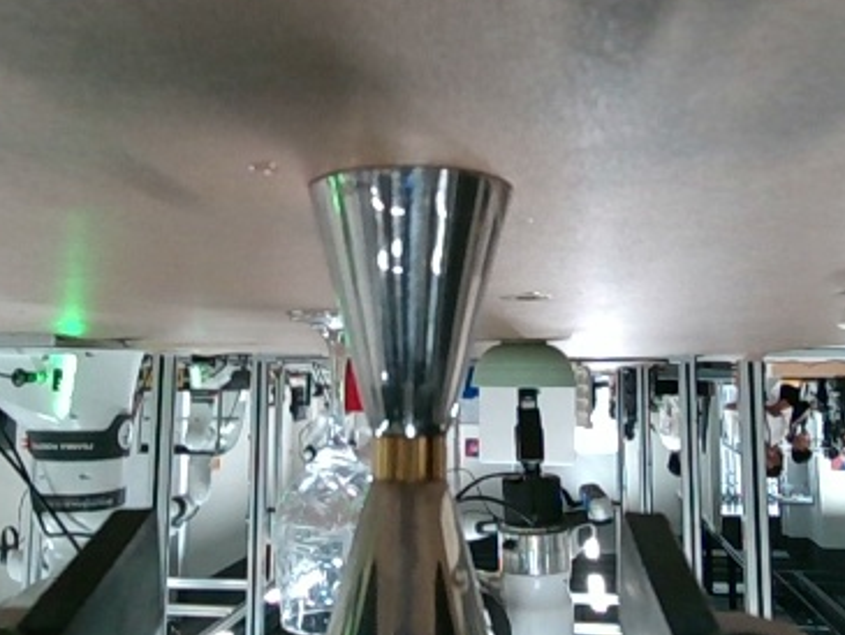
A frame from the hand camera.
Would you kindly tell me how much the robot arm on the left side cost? I'm sorry, but the price of that robot arm can't be told from a photo.
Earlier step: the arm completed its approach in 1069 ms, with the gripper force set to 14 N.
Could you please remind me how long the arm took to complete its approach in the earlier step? The arm took 1069 ms to complete its approach.
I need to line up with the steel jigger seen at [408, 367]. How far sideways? Right: 0.004 m.
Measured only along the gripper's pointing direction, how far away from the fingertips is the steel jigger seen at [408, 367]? Around 0.009 m.
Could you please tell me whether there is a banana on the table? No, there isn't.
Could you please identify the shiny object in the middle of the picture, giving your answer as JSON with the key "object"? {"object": "jigger"}
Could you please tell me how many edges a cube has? A cube has twelve edges.
